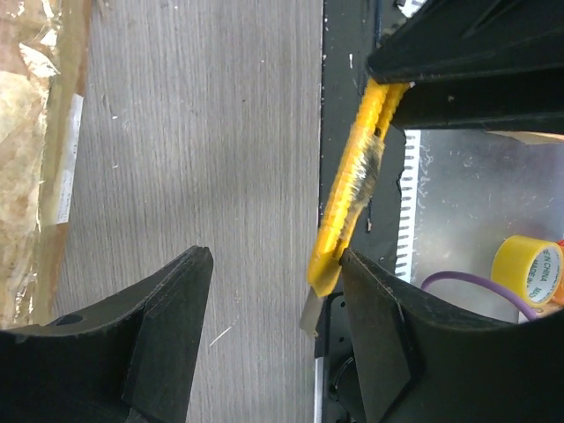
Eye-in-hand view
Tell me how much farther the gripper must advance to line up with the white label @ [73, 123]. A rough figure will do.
Roughly 0.08m.
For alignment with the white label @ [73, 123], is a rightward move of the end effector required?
No.
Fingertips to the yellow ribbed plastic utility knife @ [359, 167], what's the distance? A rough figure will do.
Something like 0.05m.
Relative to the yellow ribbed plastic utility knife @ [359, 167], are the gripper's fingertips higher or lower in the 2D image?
The gripper's fingertips are lower in the 2D image.
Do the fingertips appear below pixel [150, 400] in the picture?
No.
